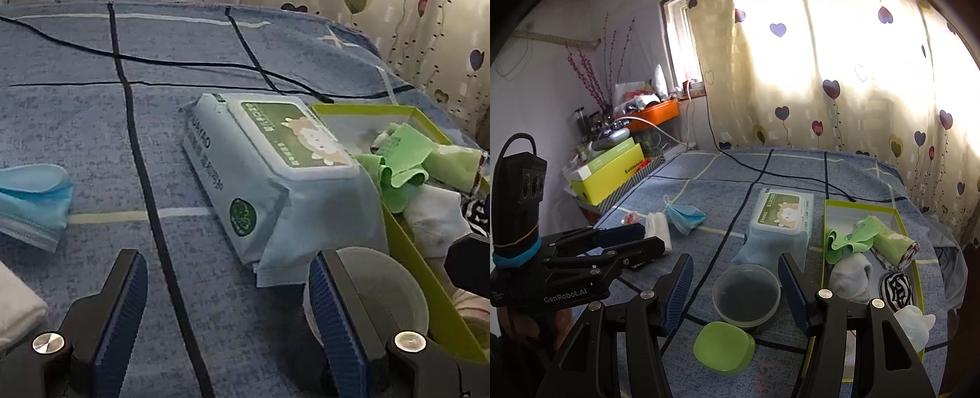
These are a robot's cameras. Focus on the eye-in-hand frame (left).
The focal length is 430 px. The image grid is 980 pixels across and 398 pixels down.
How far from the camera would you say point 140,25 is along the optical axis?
1.554ft

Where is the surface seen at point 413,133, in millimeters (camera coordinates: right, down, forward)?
(155, -58, 365)

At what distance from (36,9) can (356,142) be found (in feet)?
1.362

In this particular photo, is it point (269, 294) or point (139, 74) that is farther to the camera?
point (139, 74)

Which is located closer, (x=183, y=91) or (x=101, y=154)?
(x=101, y=154)

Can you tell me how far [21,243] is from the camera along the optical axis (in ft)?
0.779

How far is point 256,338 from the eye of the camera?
0.240 m

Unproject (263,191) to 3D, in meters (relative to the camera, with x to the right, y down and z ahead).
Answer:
(0.011, -0.004, 0.251)

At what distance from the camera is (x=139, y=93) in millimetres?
365

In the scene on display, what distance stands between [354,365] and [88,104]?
0.324 m

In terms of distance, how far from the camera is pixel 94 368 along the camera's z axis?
0.245 feet

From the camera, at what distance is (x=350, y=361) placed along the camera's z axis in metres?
0.083

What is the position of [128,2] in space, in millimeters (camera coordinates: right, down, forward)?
(-154, -258, 500)

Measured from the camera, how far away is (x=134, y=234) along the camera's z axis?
10.65 inches

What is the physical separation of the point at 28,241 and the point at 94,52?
26.8 cm

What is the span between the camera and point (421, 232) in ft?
0.956

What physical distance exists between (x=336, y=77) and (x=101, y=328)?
0.490 m

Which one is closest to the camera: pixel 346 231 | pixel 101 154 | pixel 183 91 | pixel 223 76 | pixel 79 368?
pixel 79 368

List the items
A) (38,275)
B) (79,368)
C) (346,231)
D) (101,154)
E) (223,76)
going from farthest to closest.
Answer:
(223,76), (101,154), (346,231), (38,275), (79,368)

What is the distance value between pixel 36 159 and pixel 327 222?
212 mm

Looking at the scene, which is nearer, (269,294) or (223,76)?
(269,294)

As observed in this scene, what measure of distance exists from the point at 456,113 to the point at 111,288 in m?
0.976

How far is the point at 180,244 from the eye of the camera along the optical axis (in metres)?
0.275
